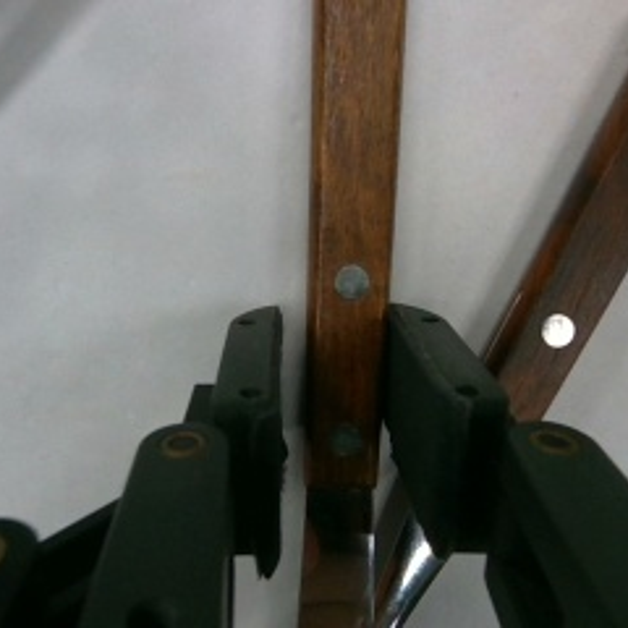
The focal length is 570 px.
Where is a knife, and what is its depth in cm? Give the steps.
Pixel: (357, 236)
Endpoints: (311, 313), (387, 314)
Size in pixels = sqrt((387 - 311)^2 + (314 - 313)^2) = 76 px
Real size ≈ 1.2 cm
Distance = focal length * real size / size in pixels = 570 * 1.2 / 76 = 9.0 cm
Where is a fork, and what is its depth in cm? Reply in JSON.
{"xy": [621, 197], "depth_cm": 9.8}
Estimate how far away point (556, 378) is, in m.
0.101
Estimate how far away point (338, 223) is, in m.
0.086
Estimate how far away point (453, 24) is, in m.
0.105
